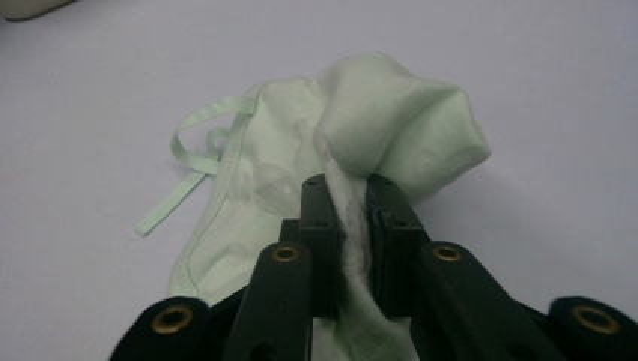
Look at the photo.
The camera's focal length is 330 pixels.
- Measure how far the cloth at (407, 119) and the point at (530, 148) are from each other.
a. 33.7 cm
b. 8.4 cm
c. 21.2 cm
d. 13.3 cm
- b. 8.4 cm
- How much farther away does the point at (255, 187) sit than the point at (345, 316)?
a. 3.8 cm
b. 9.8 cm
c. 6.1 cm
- a. 3.8 cm
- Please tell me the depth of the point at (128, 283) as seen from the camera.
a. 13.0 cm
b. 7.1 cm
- a. 13.0 cm
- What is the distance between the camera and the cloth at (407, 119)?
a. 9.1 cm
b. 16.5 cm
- a. 9.1 cm
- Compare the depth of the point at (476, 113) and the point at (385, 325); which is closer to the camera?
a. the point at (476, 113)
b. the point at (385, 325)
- b. the point at (385, 325)
